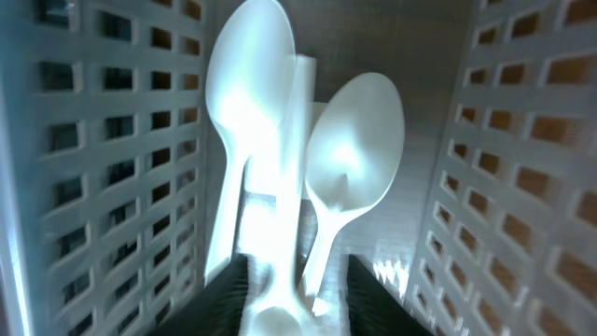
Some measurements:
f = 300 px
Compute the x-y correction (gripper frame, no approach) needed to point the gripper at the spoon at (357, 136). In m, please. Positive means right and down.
0.026, -0.029
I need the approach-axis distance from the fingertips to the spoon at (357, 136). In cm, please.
5.0
